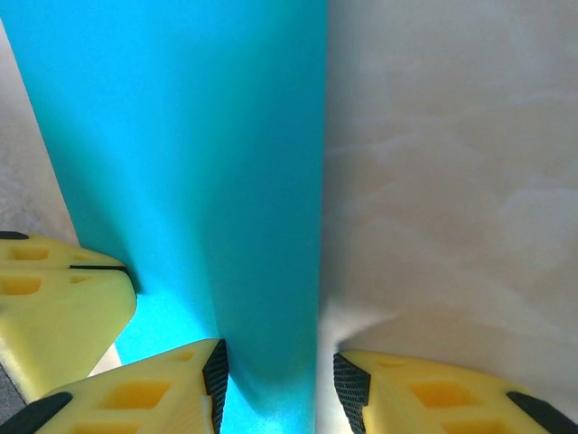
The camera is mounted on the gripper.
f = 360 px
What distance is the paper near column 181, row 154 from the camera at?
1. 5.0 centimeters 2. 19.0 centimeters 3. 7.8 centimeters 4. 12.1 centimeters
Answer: 3
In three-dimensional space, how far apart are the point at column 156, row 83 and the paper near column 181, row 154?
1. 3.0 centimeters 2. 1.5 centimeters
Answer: 2
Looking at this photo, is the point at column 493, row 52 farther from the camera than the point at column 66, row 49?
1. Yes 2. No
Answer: 2
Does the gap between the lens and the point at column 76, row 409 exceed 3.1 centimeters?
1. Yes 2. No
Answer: 1
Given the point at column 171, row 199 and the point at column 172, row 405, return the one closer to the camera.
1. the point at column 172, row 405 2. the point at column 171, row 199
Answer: 1
